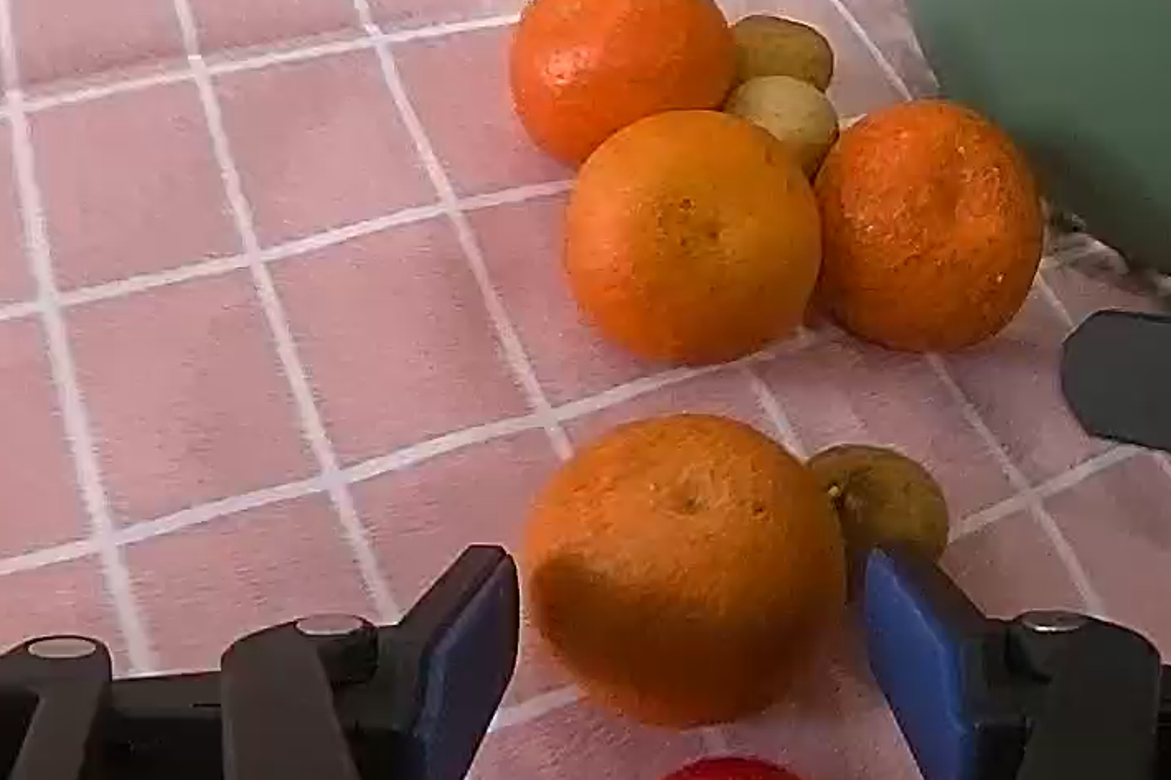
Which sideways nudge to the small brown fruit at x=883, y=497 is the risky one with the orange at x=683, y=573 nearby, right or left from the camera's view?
left
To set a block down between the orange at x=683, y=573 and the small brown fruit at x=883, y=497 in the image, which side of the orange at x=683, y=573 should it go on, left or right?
right
